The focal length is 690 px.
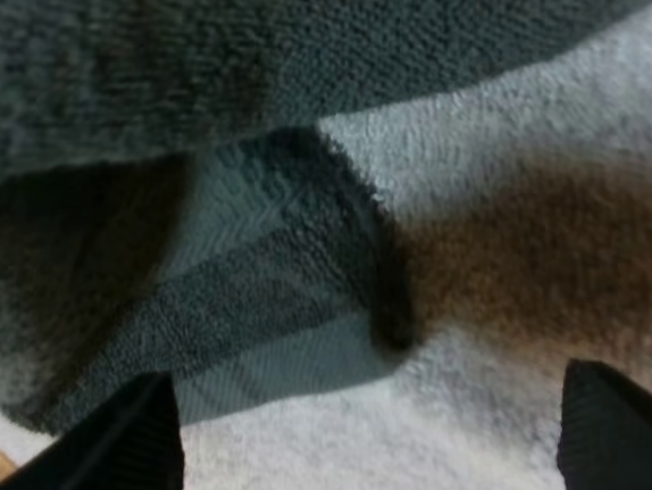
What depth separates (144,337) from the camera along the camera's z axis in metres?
0.210

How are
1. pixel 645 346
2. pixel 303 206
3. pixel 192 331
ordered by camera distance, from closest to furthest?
pixel 645 346, pixel 303 206, pixel 192 331

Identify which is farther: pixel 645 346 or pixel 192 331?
pixel 192 331

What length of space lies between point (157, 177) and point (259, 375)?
0.212ft

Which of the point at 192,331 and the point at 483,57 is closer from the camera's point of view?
the point at 483,57

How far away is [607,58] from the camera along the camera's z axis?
0.124 m

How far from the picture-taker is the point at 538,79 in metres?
0.133

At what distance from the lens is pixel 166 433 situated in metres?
0.101

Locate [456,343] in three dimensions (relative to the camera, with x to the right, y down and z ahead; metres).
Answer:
(0.030, 0.023, 0.161)

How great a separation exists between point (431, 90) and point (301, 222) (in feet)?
0.150

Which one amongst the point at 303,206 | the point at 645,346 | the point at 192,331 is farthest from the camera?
the point at 192,331

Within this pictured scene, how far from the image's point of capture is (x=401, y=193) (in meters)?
0.160

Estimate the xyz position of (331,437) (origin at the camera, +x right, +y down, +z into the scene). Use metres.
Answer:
(0.001, 0.056, 0.200)

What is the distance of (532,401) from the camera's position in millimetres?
152

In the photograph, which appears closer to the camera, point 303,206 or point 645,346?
point 645,346

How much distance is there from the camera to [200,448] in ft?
0.816

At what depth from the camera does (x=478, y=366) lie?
0.159m

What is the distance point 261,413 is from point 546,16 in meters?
0.144

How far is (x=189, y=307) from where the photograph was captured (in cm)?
20.0

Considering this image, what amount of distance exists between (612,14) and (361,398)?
0.112 metres

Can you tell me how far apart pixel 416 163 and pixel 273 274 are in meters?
0.050

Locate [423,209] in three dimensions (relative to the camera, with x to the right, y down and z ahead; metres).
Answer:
(0.022, -0.008, 0.157)

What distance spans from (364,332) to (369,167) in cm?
4.3
